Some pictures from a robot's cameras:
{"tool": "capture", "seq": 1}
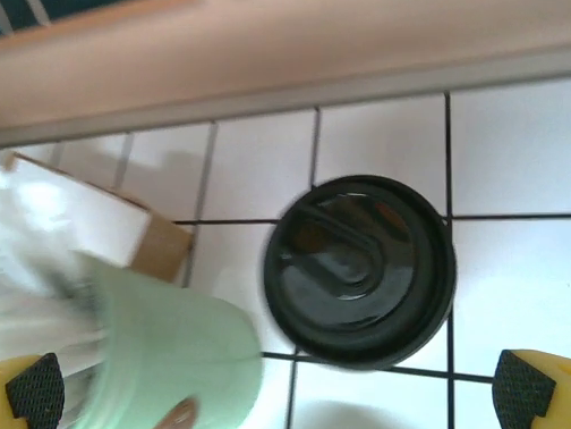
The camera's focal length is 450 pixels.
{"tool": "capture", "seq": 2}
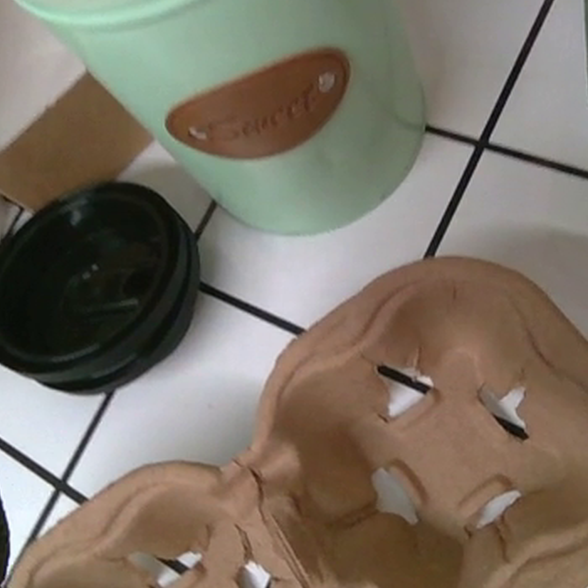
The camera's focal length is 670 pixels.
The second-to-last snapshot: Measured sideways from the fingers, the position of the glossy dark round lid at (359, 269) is 3.7 centimetres to the right.
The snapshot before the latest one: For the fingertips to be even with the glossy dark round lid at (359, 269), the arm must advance 9.0 centimetres.
